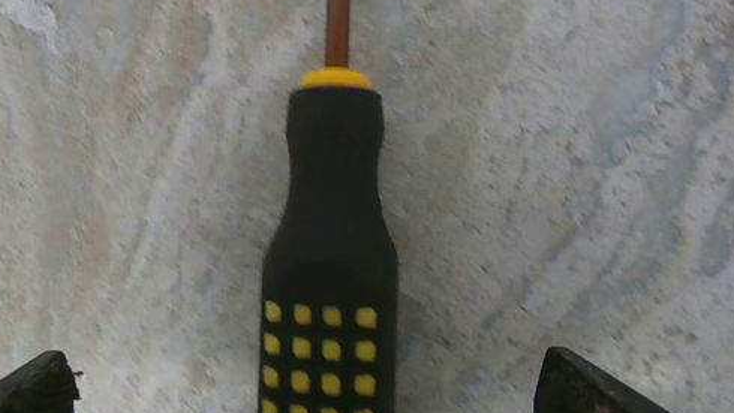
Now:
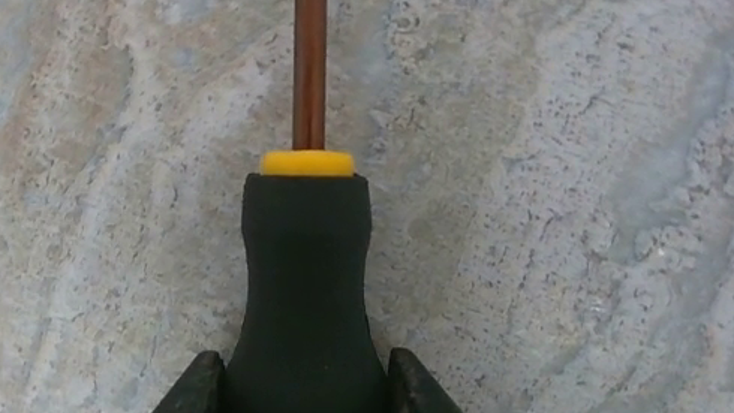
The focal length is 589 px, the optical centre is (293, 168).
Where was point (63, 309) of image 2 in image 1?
[156, 214]
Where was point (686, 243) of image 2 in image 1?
[656, 148]
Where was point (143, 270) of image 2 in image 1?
[216, 182]
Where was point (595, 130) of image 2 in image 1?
[573, 59]
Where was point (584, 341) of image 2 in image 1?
[573, 233]
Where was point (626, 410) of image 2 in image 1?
[612, 292]
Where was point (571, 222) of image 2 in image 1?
[556, 133]
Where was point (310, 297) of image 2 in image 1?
[338, 175]
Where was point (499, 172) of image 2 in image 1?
[495, 96]
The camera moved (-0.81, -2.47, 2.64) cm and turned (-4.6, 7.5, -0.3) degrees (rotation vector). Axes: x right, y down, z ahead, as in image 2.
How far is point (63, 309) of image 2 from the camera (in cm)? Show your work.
In image 1: (156, 214)
Lens distortion: small
Without the rotation = (156, 214) rotated by (4.6, -7.5, 0.3) degrees = (72, 166)
Parallax in y = 166 - 309 = -143 px
Pixels from centre = 166 - 168 = -2 px
Depth = (focal length * move down - pixels from centre * move ahead) / parallax = (589 * (-2.47) - (-2) * 2.64) / (-143) = (-1454.83 - (-5.28)) / (-143) = -1449.55 / (-143) = 10.1 cm
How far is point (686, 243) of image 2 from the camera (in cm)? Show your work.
In image 1: (656, 148)
Lens distortion: small
Without the rotation = (656, 148) rotated by (4.6, -7.5, 0.3) degrees = (559, 105)
Parallax in y = 105 - 243 = -138 px
Pixels from centre = 105 - 168 = -63 px
Depth = (focal length * move down - pixels from centre * move ahead) / parallax = (589 * (-2.47) - (-63) * 2.64) / (-138) = (-1454.83 - (-166.32)) / (-138) = -1288.51 / (-138) = 9.3 cm
